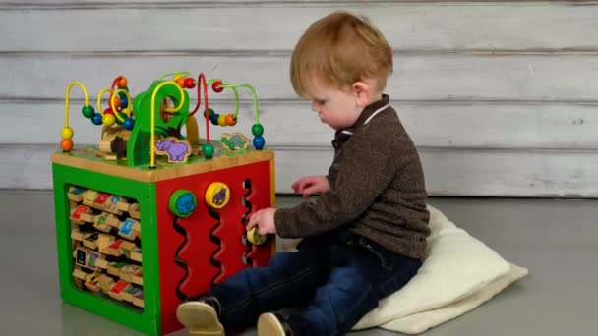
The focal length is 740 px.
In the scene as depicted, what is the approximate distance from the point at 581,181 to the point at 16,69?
191 cm

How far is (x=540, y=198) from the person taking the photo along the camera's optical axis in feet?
8.05

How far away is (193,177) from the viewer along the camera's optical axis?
4.54ft

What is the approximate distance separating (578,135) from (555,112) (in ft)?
0.36

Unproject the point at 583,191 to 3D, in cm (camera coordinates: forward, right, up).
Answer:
(244, 93, -8)

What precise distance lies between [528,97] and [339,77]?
117 cm

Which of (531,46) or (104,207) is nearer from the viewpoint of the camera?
(104,207)

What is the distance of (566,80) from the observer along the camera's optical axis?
2.35 m

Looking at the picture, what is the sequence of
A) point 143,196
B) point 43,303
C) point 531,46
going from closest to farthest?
point 143,196, point 43,303, point 531,46

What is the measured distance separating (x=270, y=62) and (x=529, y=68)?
0.82 metres

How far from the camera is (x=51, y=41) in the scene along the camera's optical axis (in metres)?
2.46

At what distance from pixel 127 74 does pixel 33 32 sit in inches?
13.2

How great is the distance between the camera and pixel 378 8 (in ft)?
7.69

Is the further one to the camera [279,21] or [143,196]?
[279,21]

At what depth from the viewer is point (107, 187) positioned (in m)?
1.39

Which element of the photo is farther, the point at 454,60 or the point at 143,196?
the point at 454,60

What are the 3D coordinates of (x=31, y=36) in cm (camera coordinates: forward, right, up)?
(246, -88, 43)

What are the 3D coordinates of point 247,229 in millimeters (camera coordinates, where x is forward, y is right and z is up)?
(1503, -104, -124)

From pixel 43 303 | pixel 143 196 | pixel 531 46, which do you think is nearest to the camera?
pixel 143 196

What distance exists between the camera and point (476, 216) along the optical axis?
2.25m

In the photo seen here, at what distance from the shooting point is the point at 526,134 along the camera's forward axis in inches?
94.6

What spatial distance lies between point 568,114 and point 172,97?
1.46 metres

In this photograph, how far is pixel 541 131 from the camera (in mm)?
2396
